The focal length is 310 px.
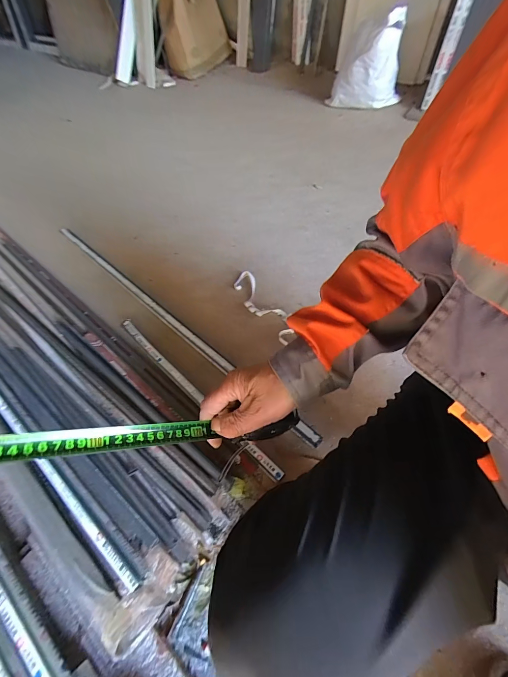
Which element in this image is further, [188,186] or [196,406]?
[188,186]

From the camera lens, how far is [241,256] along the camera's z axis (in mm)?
1131

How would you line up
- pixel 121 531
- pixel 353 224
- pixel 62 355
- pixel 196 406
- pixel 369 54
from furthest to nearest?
pixel 369 54 → pixel 353 224 → pixel 62 355 → pixel 196 406 → pixel 121 531

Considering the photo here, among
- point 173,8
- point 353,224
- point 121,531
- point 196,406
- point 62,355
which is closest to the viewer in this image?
point 121,531

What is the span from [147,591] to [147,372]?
477 millimetres

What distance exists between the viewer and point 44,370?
0.88m

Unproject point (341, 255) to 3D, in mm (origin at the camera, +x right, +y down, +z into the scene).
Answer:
(321, -307, 1133)

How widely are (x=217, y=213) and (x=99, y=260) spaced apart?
506 millimetres

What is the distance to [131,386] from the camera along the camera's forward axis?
826 mm

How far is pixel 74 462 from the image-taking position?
0.70m

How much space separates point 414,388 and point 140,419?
2.072 ft

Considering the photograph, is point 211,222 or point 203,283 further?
point 211,222

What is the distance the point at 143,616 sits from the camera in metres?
0.54

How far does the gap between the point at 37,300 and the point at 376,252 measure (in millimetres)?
1144

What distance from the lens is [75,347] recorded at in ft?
3.03

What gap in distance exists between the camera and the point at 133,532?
62.4 centimetres

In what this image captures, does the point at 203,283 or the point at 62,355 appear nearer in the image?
the point at 62,355

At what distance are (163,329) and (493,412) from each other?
871 millimetres

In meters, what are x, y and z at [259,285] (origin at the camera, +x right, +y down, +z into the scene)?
(0.019, -0.179, 1.045)

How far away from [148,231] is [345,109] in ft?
4.73

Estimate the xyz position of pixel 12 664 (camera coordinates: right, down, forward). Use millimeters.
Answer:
(-345, 466, 440)

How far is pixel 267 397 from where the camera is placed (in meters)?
0.31

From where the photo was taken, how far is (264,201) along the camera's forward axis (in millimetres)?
1346
